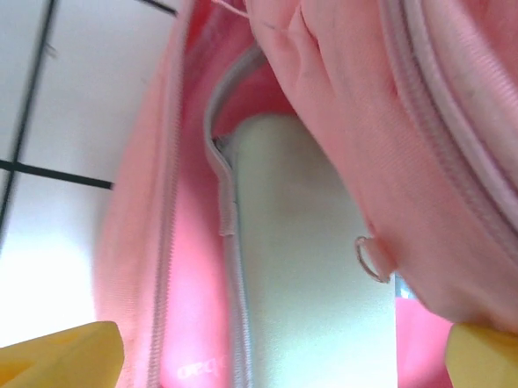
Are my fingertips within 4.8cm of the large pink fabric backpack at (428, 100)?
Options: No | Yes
No
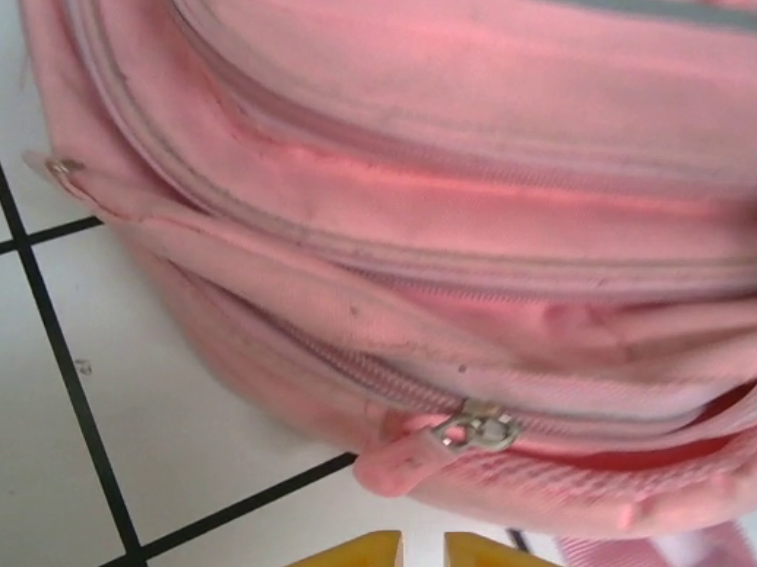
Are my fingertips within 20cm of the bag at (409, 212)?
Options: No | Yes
Yes
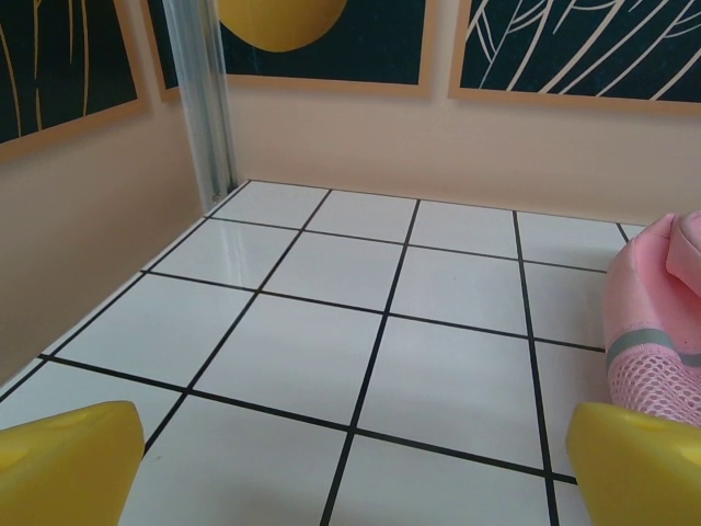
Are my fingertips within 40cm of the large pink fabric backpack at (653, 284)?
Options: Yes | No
Yes
